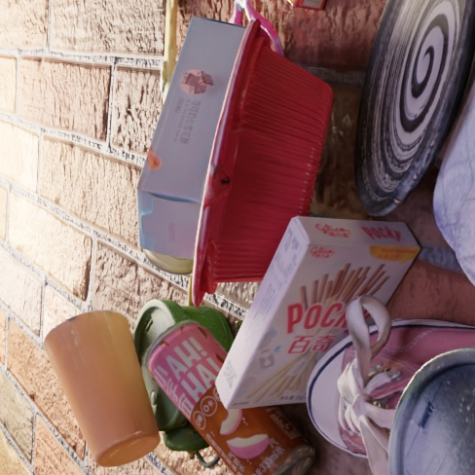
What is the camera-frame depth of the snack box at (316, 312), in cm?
59.1
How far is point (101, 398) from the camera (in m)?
0.74
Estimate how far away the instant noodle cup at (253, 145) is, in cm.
59.9
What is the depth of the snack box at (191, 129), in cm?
66.4
